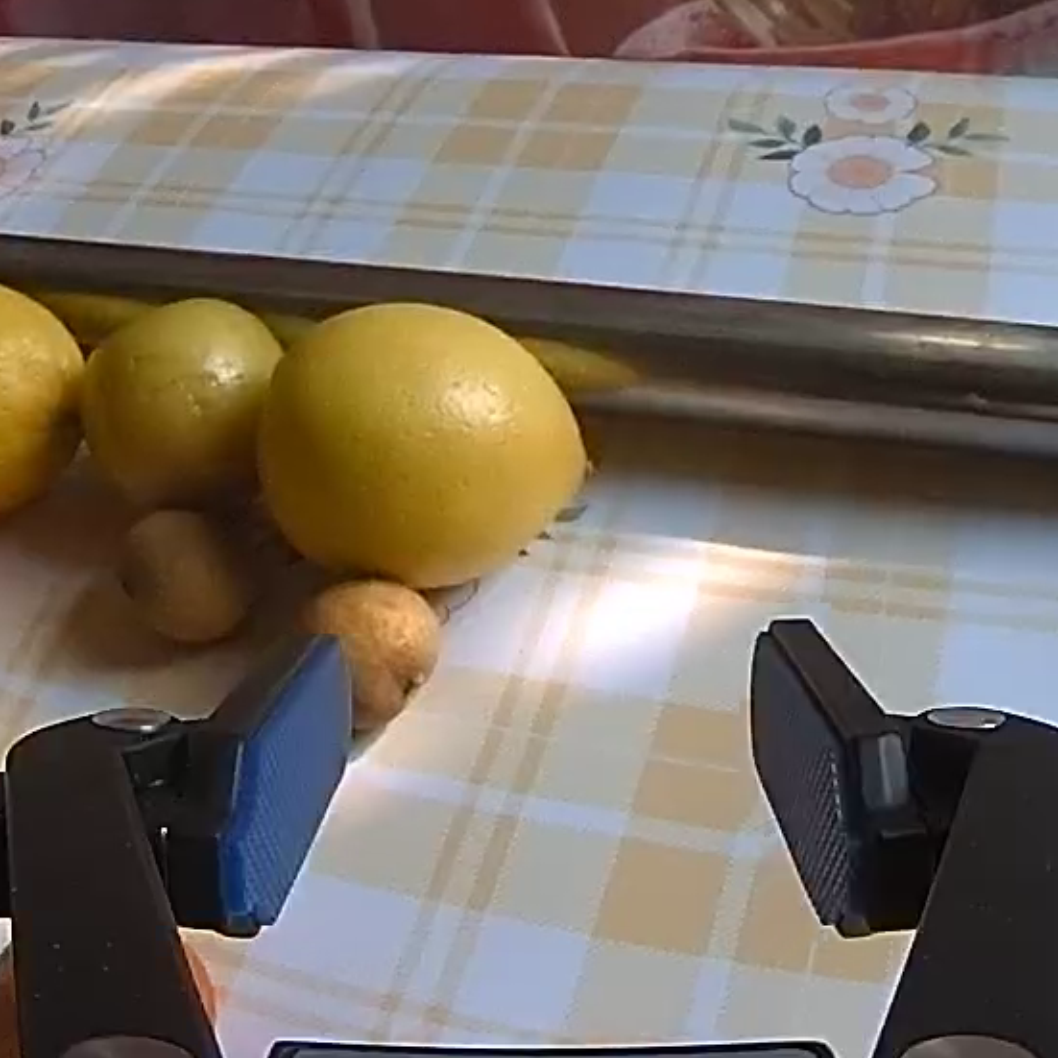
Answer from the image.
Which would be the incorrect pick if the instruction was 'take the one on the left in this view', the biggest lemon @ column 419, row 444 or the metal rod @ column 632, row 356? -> the metal rod
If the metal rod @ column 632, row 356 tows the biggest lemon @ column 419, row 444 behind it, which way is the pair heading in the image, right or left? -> right
